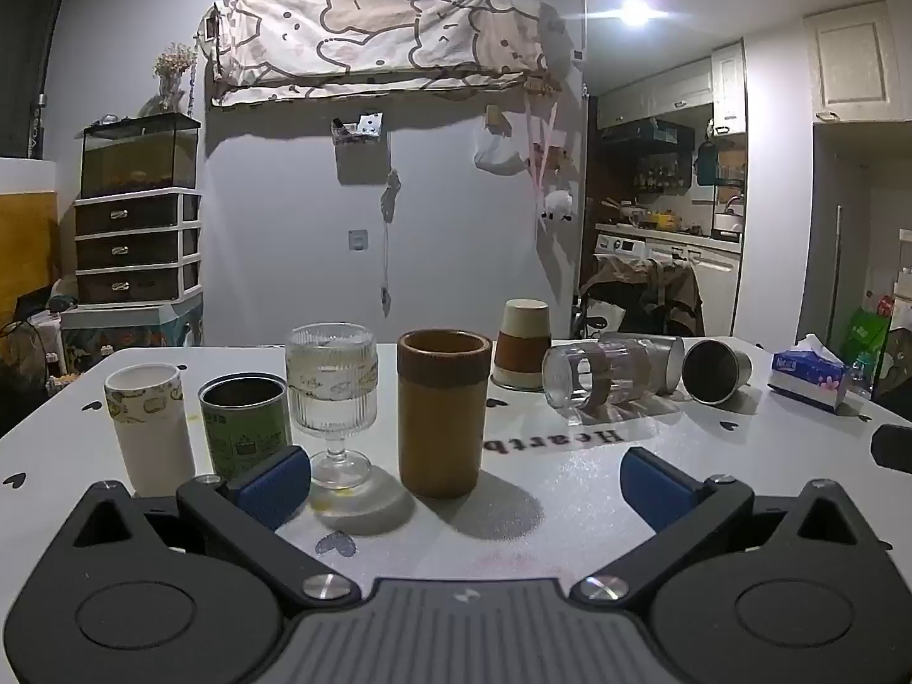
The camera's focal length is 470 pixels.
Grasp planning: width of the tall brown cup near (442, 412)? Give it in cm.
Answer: 6.8
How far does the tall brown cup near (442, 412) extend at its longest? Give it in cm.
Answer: 13.8
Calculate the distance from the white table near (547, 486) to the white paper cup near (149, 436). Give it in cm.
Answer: 32.1
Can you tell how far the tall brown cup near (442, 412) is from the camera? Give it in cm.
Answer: 34.2
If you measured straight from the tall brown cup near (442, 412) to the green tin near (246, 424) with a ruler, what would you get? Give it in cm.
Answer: 14.7
